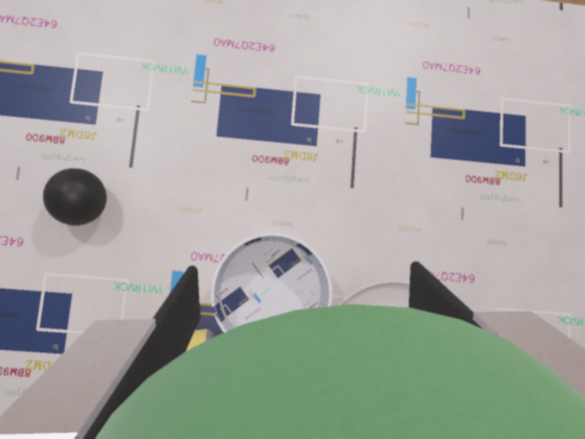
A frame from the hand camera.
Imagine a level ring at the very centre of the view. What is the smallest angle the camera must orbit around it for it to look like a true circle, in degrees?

8 degrees.

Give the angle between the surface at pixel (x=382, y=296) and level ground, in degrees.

13 degrees.

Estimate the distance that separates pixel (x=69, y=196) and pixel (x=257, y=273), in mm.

229 mm.

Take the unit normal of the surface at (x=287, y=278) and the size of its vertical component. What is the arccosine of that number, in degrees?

0 degrees.

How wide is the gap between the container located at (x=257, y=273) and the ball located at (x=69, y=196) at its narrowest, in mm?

152 mm.

